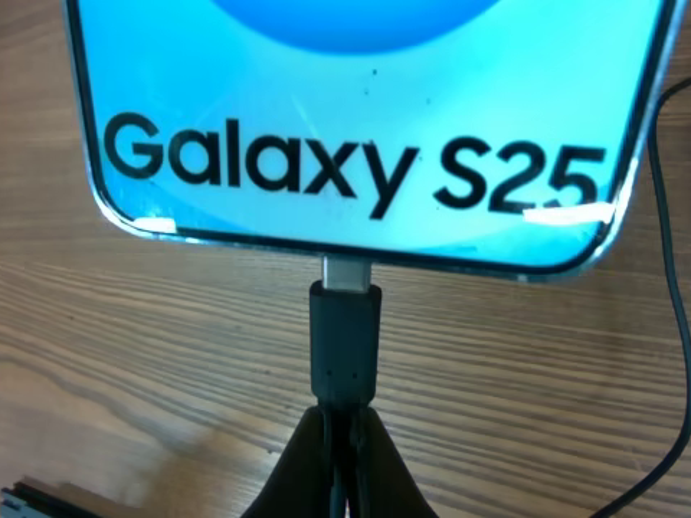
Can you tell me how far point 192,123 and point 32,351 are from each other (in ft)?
1.744

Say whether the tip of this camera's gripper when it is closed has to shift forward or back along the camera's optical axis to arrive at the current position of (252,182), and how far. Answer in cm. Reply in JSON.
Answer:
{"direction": "back", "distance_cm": 3.2}

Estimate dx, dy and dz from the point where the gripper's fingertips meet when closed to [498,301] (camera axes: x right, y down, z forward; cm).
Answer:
(9.7, -0.8, 19.9)

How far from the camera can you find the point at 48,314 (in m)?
0.470

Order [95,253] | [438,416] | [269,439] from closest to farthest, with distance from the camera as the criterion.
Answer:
[438,416]
[269,439]
[95,253]

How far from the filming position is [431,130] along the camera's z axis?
0.056 m

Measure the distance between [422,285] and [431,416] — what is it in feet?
0.286

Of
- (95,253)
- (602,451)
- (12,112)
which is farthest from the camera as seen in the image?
(12,112)

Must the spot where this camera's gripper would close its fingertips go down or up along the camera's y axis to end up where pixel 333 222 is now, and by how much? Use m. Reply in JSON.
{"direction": "up", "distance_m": 0.040}

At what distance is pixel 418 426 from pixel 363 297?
0.843ft

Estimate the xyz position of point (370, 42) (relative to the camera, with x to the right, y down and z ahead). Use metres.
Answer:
(0.003, -0.025, 0.054)

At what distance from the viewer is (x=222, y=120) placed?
60 millimetres

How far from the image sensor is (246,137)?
0.198 feet

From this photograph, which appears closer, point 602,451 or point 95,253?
point 602,451

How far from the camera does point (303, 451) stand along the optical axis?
0.238ft

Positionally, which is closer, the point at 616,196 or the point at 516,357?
the point at 616,196

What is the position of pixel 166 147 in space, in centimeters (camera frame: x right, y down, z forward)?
(-2.4, -1.5, 6.2)

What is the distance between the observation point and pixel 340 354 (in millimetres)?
86

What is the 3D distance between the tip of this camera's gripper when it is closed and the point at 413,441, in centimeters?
24.2

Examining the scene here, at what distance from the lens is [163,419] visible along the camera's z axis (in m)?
0.406

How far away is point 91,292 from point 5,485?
25.1 centimetres

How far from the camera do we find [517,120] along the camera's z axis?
0.178ft

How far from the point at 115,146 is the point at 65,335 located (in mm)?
475

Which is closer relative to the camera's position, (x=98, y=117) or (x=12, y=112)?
(x=98, y=117)

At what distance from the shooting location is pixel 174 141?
0.062 m

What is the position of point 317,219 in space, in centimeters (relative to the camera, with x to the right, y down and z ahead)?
(-0.4, -0.5, 6.3)

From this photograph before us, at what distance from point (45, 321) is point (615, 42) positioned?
547 millimetres
